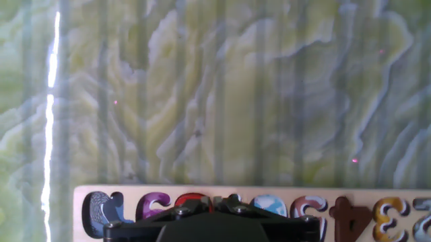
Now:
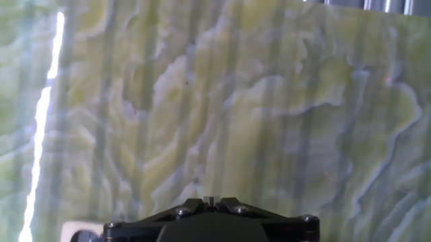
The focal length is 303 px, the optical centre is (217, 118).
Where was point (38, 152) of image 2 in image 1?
[45, 122]
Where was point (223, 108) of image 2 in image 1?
[216, 59]
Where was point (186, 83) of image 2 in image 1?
[179, 37]
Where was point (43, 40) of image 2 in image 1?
[42, 12]
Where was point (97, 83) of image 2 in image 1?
[94, 47]
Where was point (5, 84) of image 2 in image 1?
[9, 59]
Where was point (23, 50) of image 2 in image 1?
[22, 25]
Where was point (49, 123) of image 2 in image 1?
[53, 91]
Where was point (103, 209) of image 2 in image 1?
[111, 171]
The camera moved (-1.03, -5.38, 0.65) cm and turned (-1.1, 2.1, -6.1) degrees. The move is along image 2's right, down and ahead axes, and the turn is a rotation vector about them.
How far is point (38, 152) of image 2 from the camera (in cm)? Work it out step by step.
In image 1: (45, 122)
Lens distortion: small
Corrected for the turn = (45, 122) rotated by (1.1, -2.1, 6.1) degrees = (31, 97)
Parallax in y = 97 - 152 = -55 px
Pixels from centre = 97 - 118 = -21 px
Depth = (focal length × move down - pixels from centre × move ahead) / parallax = (303 × (-5.38) - (-21) × 0.65) / (-55) = (-1630.14 - (-13.65)) / (-55) = -1616.49 / (-55) = 29.4 cm
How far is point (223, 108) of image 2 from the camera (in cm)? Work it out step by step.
In image 1: (216, 59)
Lens distortion: small
Corrected for the turn = (216, 59) rotated by (1.1, -2.1, 6.1) degrees = (211, 53)
Parallax in y = 53 - 108 = -55 px
Pixels from centre = 53 - 118 = -65 px
Depth = (focal length × move down - pixels from centre × move ahead) / parallax = (303 × (-5.38) - (-65) × 0.65) / (-55) = (-1630.14 - (-42.25)) / (-55) = -1587.89 / (-55) = 28.9 cm
